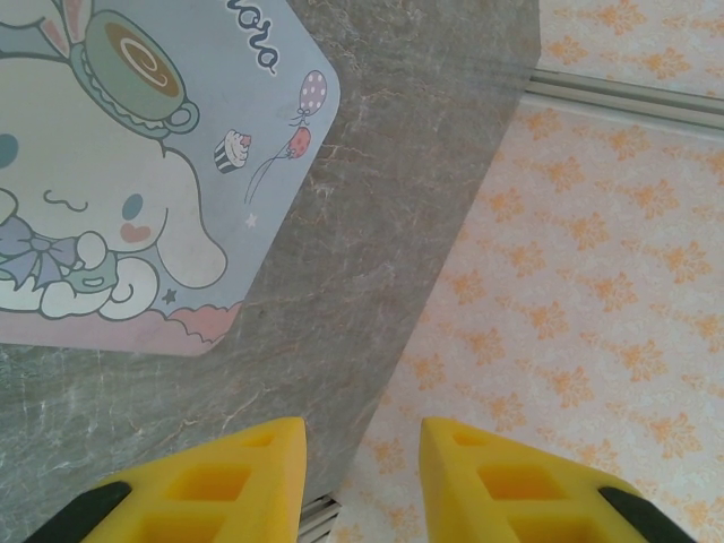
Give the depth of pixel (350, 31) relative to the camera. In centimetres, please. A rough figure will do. Roughly 29 centimetres.
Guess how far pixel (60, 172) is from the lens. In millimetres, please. Roughly 110 millimetres.
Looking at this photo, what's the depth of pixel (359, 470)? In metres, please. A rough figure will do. Roughly 0.69 metres.
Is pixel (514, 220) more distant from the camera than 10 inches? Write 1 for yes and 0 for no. 1
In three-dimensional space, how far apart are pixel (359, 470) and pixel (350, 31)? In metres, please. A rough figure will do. Roughly 0.61 metres.
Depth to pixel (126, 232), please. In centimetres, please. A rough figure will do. Roughly 13 centimetres.
